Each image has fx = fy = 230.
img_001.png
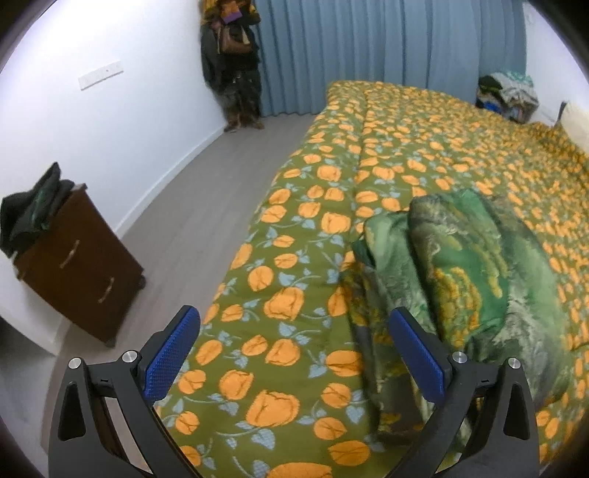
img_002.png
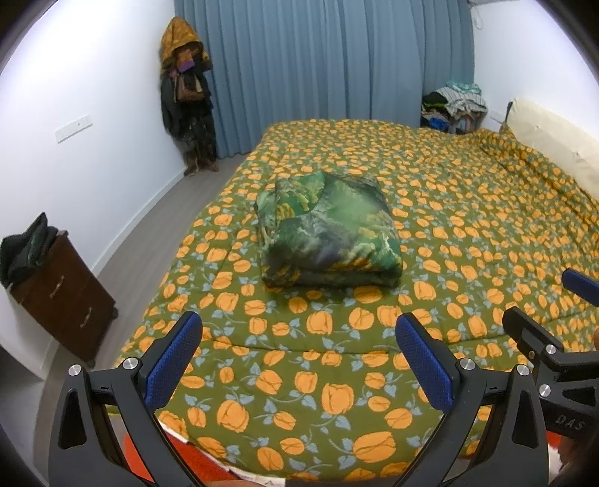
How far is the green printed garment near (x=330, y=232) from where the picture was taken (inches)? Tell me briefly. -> Estimated at 14.6 inches.
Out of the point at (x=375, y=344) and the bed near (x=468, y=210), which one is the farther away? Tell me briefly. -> The bed near (x=468, y=210) lies farther out.
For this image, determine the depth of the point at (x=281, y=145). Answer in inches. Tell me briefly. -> Depth: 39.8 inches.
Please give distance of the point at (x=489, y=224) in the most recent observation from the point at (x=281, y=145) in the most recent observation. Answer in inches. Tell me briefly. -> It's about 36.1 inches.
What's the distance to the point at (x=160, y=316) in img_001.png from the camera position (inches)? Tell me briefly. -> It's roughly 30.4 inches from the lens.
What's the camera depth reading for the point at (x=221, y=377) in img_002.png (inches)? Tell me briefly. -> That's 11.1 inches.
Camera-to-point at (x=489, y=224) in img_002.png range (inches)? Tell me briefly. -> 20.5 inches or so.
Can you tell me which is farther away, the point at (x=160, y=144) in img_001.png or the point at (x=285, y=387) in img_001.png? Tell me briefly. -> I think the point at (x=160, y=144) in img_001.png.
